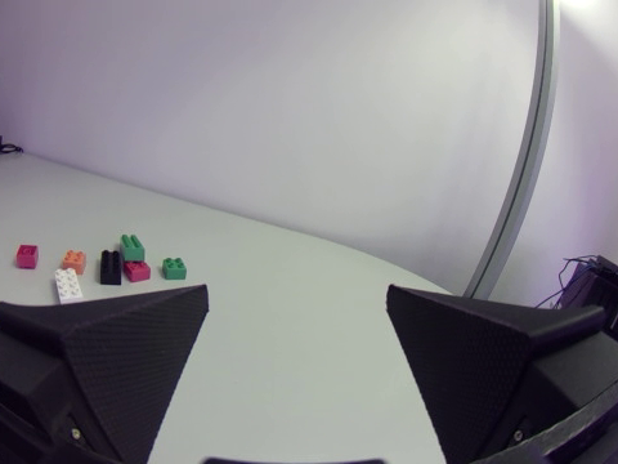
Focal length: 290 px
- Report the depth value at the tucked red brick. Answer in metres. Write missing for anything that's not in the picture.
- 0.356 m or so.
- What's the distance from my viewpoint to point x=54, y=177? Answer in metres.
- That's 0.580 m.
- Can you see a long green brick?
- Yes.
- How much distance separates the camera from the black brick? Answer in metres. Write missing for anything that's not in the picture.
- It's 0.335 m away.
